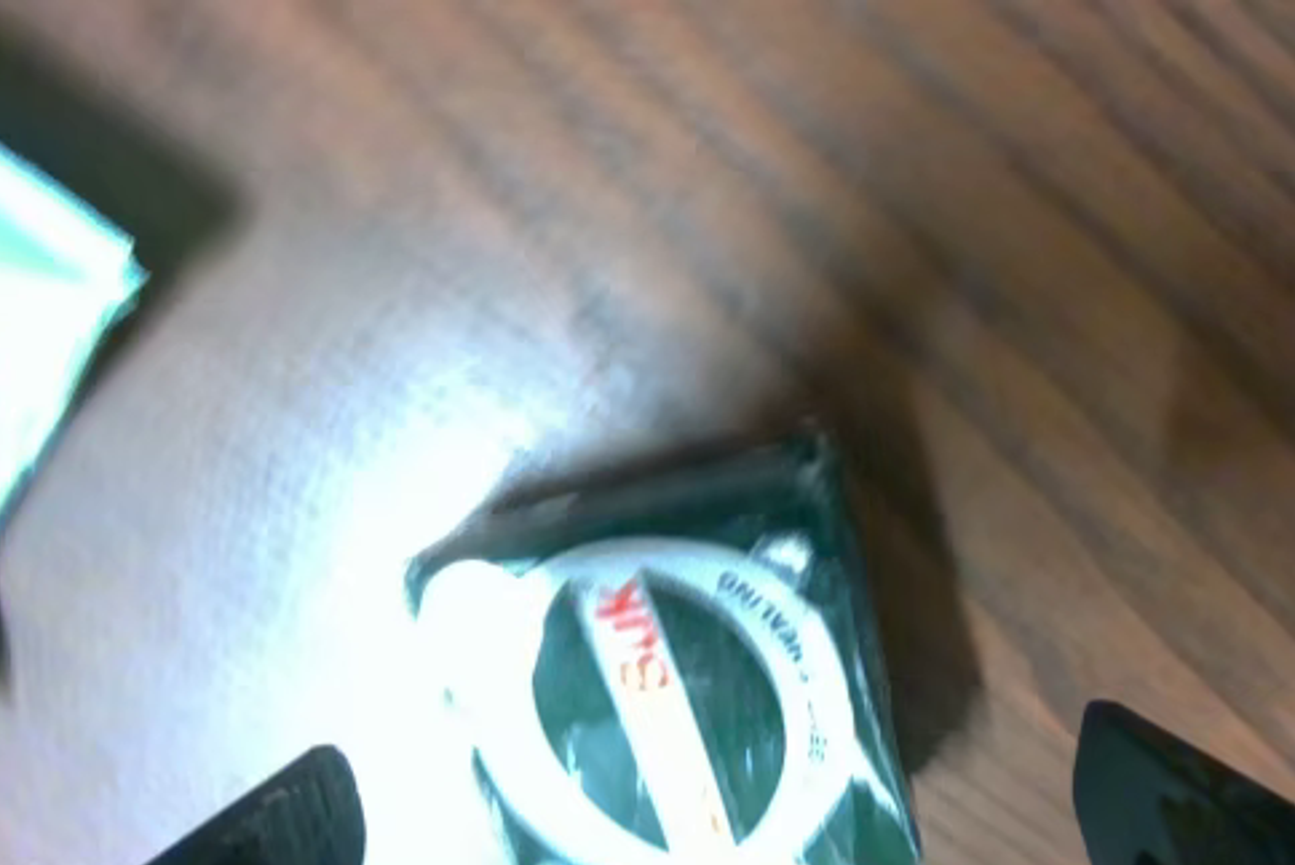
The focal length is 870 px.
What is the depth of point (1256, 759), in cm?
13.4
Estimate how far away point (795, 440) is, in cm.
13.1
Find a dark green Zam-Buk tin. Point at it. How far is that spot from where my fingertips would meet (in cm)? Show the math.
Where the fingertips would meet: at (686, 797), depth ≈ 9.5 cm
Dark green Zam-Buk tin: at (646, 614), depth ≈ 11.5 cm
Ahead = object depth - fingertip depth = 11.5 - 9.5 = 2.0 cm
Right of the fingertips ≈ -0.5 cm
Down from the fingertips ≈ -1.7 cm
Straight-line distance = sqrt(ahead^2 + right^2 + down^2) = sqrt(2.0^2 + (-0.5)^2 + (-1.7)^2) = 2.7 cm
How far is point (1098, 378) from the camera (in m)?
0.123
